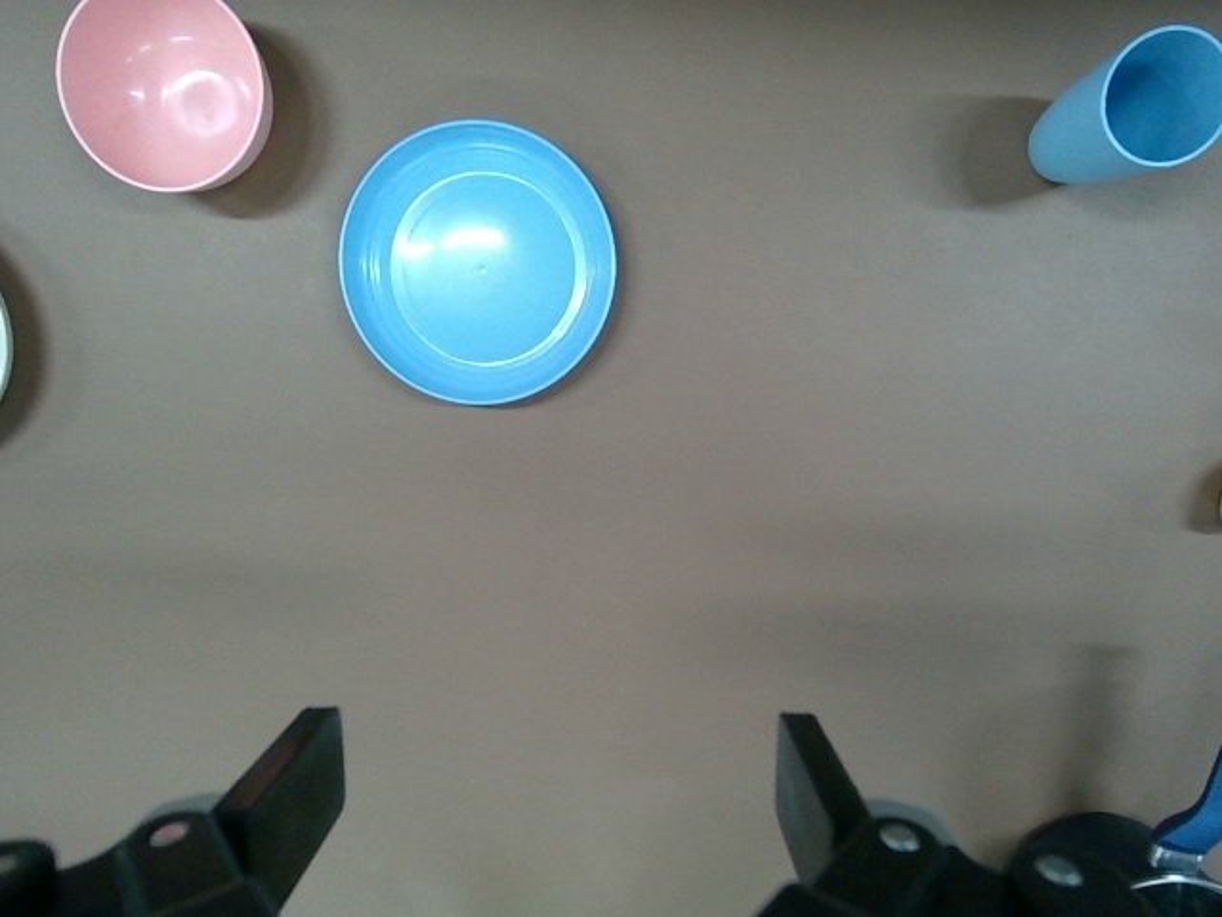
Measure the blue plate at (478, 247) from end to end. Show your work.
Physical span ≈ 20.1 cm
Edges: (478, 121), (478, 404)
Apparent span = 404 − 121 = 283 px
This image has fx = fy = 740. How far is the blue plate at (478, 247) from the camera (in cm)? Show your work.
Depth = focal length × physical span / apparent span = 740 × 20.1 / 283 = 52.6 cm
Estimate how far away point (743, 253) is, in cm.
54.9
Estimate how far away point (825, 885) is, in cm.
9.3
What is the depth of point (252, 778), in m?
0.121
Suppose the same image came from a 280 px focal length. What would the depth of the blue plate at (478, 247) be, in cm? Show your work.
Depth = focal length × physical span / apparent span = 280 × 20.1 / 283 = 19.9 cm
